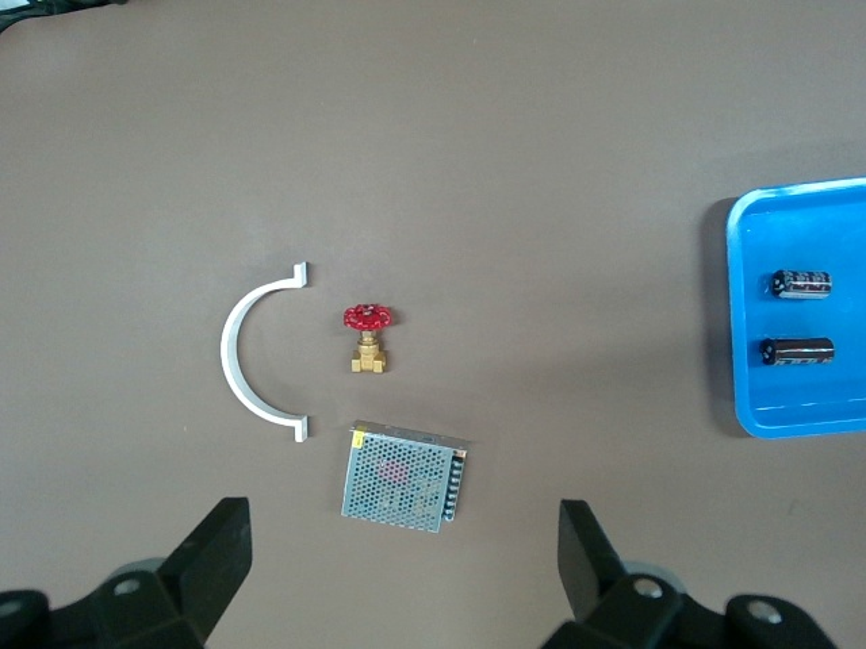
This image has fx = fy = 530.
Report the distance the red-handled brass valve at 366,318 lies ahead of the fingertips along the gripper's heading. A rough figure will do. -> About 39 centimetres
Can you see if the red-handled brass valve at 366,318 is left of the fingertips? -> Yes
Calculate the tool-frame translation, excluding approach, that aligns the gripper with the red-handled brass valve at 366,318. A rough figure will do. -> Left 7 centimetres and up 4 centimetres
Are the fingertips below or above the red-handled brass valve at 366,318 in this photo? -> Below
